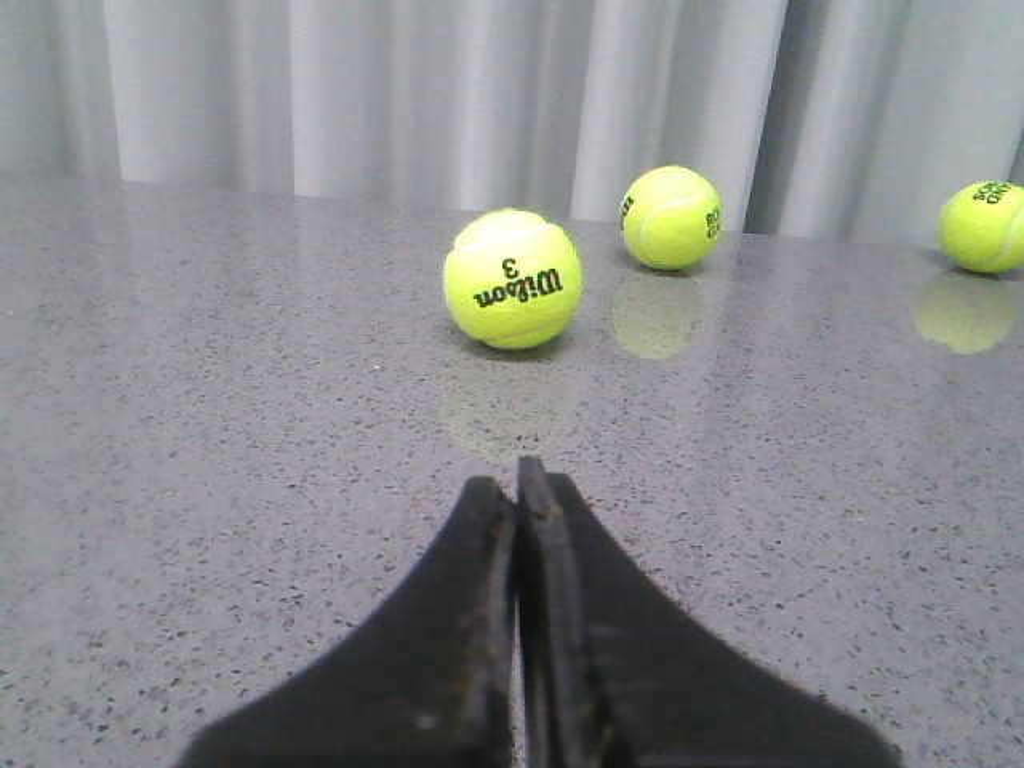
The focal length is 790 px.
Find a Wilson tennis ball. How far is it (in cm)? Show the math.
Location: (512, 280)
Opposite edges: (513, 208), (513, 349)
Span in pixels = 349 - 208 = 141 px
Actual span: about 6.5 cm
Depth = focal length * actual span / span in pixels = 790 * 6.5 / 141 = 36.4 cm
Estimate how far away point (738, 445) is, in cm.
31.8
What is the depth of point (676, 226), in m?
0.489
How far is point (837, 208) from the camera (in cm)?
64.1
